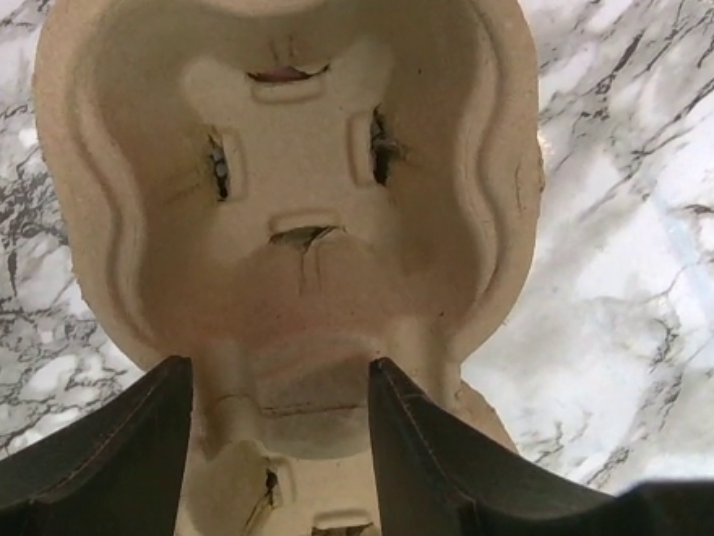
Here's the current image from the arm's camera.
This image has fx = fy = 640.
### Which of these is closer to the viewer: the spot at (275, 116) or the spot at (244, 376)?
the spot at (244, 376)

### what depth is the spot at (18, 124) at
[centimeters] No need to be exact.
19 cm

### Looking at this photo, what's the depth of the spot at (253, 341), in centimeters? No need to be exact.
15 cm

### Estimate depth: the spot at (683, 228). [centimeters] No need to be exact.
22 cm

